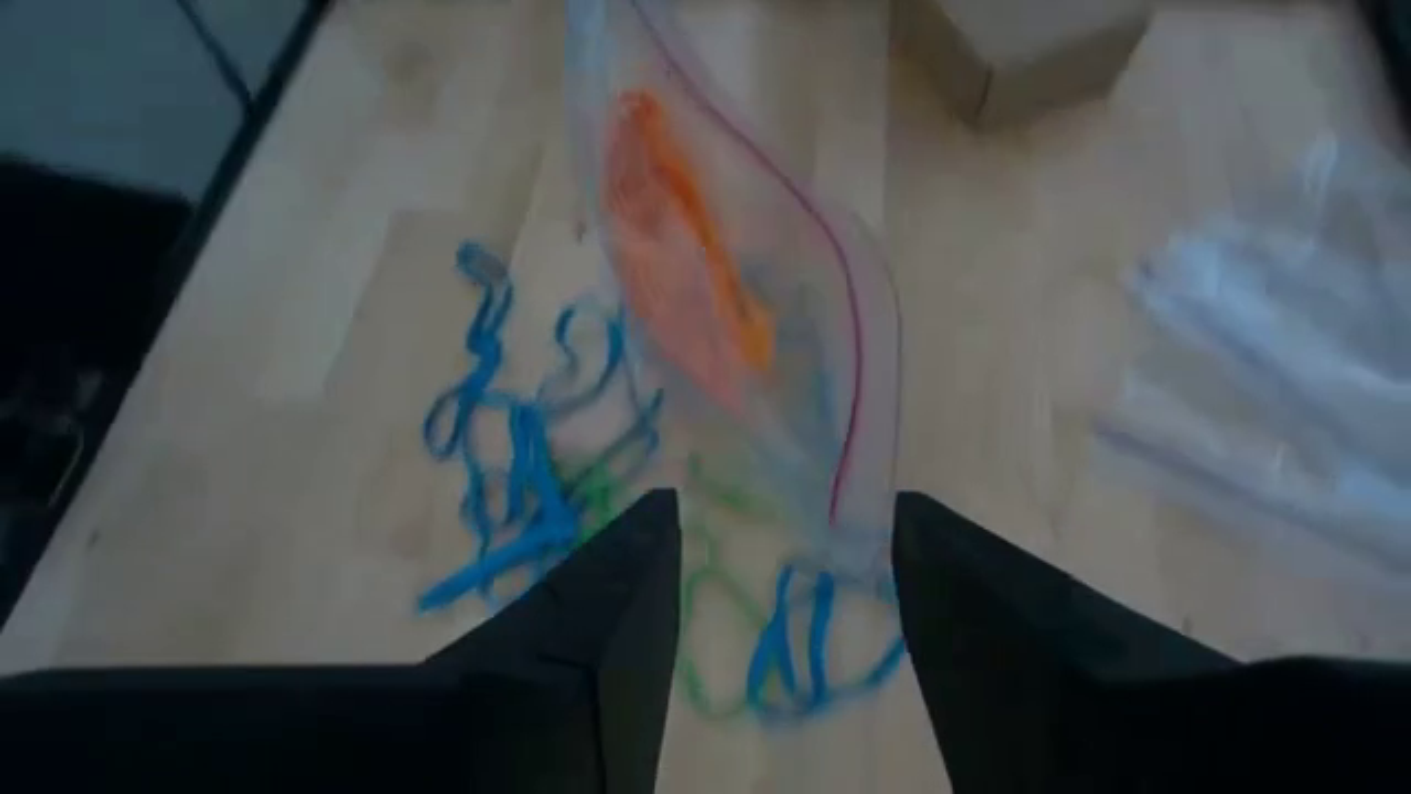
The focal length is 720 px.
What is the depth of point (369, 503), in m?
0.365
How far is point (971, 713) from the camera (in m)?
0.077
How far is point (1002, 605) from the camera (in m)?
0.068
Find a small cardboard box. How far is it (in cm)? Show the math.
Pixel: (1021, 56)
Edge pixels: (922, 63), (1125, 63)
Size in the image = 1125 - 922 = 203 px
Real size ≈ 11.8 cm
Depth = focal length * real size / size in the image = 720 * 11.8 / 203 = 41.9 cm
